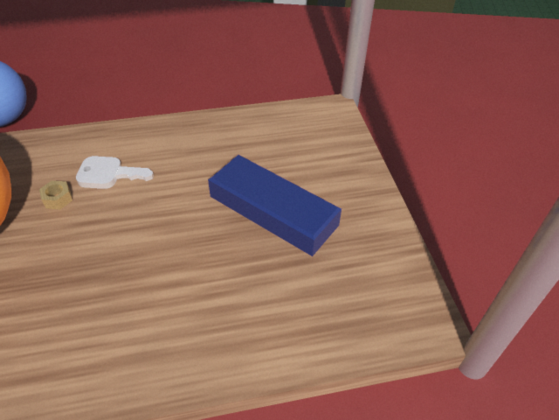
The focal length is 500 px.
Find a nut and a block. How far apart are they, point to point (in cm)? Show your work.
Nut: pixel (55, 190), depth ≈ 24.8 cm
Block: pixel (275, 204), depth ≈ 22.8 cm
Offset across the image ≈ 11.0 cm
Depth offset = 24.8 - 22.8 = 2.0 cm
Total distance = √(offset across the image² + depth offset²) = √(11.0² + 2.0²) = 11.2 cm
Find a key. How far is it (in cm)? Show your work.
Position in the image: (107, 172)
Edges: (78, 172), (152, 172)
Size in pixels = 152 - 78 = 74 px
Real size ≈ 3.8 cm
Depth = focal length × real size / size in pixels = 500 × 3.8 / 74 = 25.7 cm
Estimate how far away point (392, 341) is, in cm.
19.9
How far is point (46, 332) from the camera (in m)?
0.200
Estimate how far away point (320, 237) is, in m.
0.221
